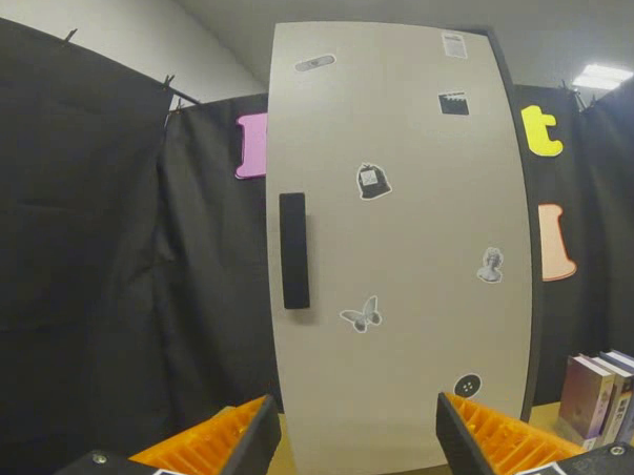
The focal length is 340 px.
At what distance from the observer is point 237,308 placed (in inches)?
43.20

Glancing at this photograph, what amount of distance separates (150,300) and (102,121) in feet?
2.485

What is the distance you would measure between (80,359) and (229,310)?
1.780 ft

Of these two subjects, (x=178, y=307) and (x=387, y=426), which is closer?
(x=387, y=426)

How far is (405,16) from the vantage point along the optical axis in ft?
6.253

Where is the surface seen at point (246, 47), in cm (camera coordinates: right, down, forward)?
(-62.5, -176.4, 236.7)

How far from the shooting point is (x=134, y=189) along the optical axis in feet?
3.772

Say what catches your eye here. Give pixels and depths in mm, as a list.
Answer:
- upright books (608, 396): 378 mm

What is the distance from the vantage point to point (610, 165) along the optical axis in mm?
855

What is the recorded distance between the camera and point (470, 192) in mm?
369

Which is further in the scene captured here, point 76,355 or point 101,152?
point 101,152

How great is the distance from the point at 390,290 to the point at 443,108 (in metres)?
0.262

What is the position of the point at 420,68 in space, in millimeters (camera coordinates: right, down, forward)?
(125, -254, 383)

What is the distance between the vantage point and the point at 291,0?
71.51 inches

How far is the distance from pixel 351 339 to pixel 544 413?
0.672 metres

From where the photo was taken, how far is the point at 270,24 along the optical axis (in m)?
2.083

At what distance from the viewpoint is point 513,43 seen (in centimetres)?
193.0

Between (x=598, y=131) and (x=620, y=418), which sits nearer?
(x=620, y=418)
